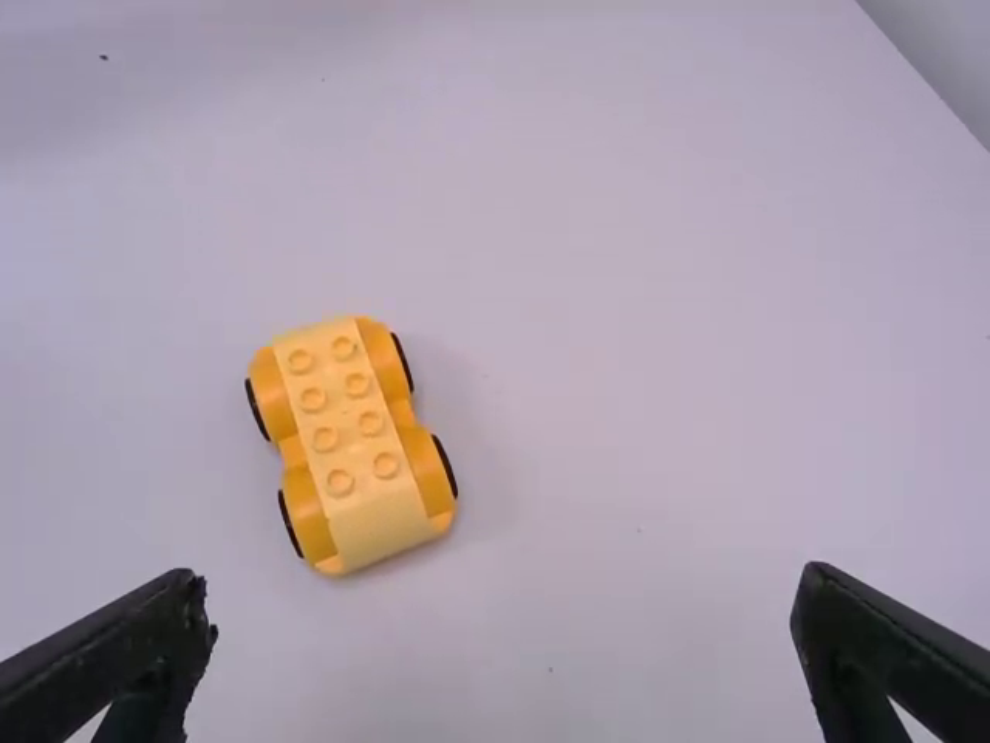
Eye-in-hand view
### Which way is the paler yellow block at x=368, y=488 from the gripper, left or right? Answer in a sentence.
The lateral correction needed for the paler yellow block at x=368, y=488 is to the left.

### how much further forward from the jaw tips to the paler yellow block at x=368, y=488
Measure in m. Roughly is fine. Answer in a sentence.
Looking down the gripper's axis, the fingertips are behind the paler yellow block at x=368, y=488 by 0.09 metres.

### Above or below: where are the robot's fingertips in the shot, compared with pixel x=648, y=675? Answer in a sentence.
In the shot, the robot's fingertips are above pixel x=648, y=675.

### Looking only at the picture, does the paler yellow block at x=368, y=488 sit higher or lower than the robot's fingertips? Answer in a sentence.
The paler yellow block at x=368, y=488 is higher in the picture.

